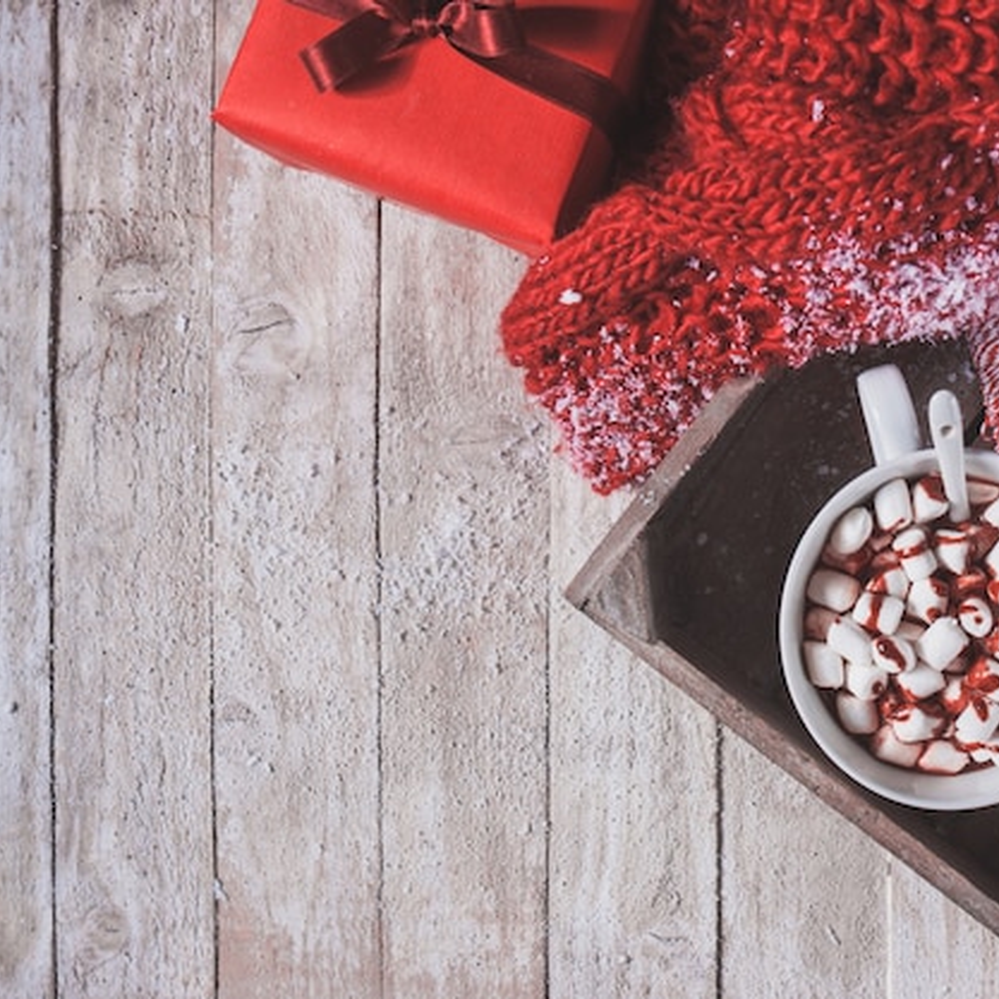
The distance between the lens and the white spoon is 72cm.
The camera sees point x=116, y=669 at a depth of 92cm.
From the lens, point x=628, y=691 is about 90cm away.
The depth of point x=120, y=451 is 91cm.
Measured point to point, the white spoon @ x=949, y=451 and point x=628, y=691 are 23cm apart.
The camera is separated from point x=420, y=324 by 90cm.
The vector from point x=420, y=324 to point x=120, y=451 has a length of 14cm.
